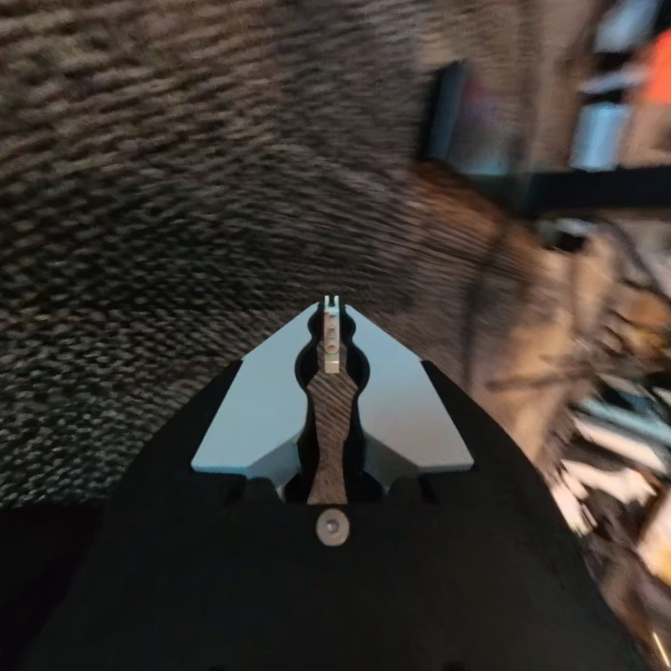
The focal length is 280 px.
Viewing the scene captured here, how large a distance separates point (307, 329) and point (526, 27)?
457mm

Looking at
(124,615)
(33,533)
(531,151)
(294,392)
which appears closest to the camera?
(124,615)

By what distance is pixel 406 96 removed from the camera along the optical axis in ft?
0.78

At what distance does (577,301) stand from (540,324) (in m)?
0.37

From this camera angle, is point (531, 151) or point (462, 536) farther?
point (531, 151)

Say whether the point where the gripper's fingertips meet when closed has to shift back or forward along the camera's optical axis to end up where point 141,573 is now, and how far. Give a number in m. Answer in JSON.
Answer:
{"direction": "back", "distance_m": 0.108}

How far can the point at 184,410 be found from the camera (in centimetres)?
7.7

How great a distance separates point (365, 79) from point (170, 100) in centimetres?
14.3

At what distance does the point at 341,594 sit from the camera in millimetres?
43

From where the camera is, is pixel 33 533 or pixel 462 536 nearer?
pixel 462 536

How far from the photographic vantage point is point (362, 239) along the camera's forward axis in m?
0.26

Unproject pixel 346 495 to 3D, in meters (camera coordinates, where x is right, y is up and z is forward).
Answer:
(0.015, -0.218, 0.383)

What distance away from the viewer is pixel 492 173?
1.122ft

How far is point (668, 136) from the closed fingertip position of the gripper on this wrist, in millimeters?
1203

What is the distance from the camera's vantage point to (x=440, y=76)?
251mm

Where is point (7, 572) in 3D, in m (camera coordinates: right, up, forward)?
(-0.174, -0.125, 0.149)

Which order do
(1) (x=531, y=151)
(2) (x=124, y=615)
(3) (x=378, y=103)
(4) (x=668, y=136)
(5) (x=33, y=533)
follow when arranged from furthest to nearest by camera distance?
(4) (x=668, y=136) > (1) (x=531, y=151) > (3) (x=378, y=103) > (5) (x=33, y=533) > (2) (x=124, y=615)

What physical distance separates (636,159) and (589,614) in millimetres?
1118

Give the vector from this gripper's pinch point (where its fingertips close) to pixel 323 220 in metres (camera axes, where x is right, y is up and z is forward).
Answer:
(-0.010, 0.075, 0.069)

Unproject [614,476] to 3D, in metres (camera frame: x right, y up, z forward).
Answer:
(2.430, -1.229, 2.454)

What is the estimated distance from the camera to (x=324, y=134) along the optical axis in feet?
0.65

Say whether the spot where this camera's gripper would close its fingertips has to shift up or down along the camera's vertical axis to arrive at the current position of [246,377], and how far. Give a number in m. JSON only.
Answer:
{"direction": "down", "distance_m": 0.028}

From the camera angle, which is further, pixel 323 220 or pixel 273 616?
pixel 323 220

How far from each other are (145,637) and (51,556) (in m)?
0.20

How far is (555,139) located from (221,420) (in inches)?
24.43

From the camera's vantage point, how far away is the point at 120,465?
176mm

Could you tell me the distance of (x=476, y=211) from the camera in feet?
1.23
